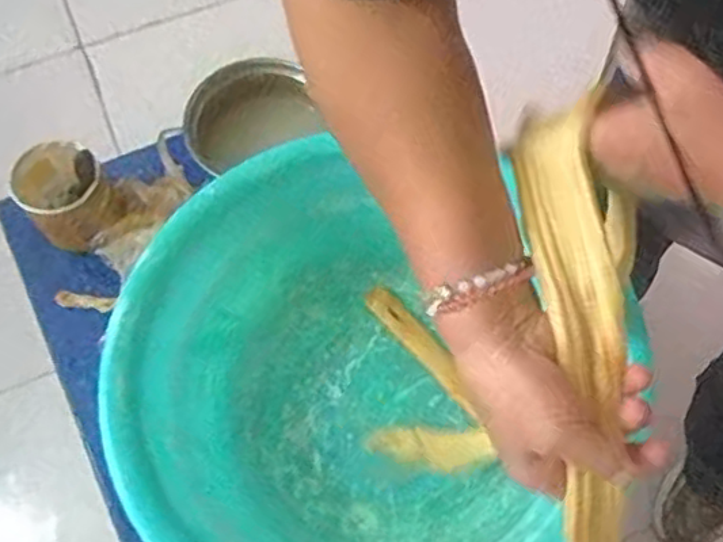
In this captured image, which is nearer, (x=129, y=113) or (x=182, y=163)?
(x=182, y=163)

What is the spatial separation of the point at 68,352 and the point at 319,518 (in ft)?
1.02

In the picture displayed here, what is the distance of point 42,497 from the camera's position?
1.19 metres

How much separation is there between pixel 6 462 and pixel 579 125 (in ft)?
3.52

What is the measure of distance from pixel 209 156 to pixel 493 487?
1.470 feet

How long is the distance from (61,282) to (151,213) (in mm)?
119

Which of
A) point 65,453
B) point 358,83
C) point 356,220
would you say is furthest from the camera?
point 65,453

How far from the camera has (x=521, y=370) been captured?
0.38 meters

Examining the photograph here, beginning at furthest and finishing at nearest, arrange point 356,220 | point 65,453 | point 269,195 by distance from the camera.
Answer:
1. point 65,453
2. point 356,220
3. point 269,195

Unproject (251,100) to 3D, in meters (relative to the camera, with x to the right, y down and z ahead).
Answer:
(-0.112, -0.178, 0.852)

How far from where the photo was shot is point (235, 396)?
746mm

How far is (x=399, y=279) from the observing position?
798 mm

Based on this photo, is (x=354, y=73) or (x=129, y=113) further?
(x=129, y=113)

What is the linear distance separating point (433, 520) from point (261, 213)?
320 mm

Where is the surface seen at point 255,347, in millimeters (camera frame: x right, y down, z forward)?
(-100, 76, 774)

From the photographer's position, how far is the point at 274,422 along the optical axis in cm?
74.9

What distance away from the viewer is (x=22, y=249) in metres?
0.84

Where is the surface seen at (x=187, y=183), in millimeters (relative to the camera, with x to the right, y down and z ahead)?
(-177, -90, 845)

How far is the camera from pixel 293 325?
0.79 meters

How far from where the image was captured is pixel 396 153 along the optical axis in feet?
1.23

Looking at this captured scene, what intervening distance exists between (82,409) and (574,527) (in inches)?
21.29

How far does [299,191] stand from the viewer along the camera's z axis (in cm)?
71.8

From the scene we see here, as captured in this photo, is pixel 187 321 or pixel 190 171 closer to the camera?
pixel 187 321
